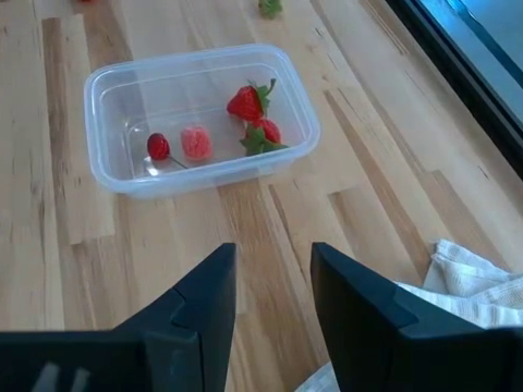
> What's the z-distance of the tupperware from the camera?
13.3 inches
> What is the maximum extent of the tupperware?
7.2 inches
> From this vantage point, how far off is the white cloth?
10.1 inches
